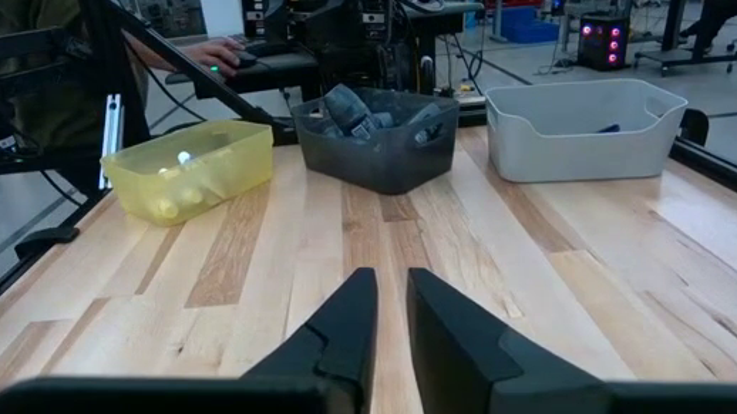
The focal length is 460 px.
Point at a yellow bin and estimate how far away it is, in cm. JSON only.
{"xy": [197, 167], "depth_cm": 52.3}
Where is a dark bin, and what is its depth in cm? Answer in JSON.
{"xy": [390, 162], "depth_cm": 51.4}
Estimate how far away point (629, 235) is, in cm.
41.7
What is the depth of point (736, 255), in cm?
37.6
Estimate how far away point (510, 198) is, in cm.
50.3
